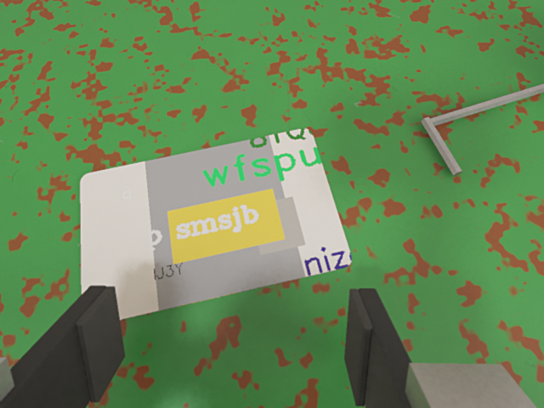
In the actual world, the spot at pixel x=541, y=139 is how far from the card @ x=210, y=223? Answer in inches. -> 4.8 inches
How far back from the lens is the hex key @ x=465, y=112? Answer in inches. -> 5.2 inches
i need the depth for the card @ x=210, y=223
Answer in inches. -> 4.8 inches
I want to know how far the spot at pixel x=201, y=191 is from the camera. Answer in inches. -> 5.0 inches
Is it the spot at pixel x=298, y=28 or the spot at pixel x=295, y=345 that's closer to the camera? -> the spot at pixel x=295, y=345
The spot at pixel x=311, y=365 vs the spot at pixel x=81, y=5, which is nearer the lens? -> the spot at pixel x=311, y=365
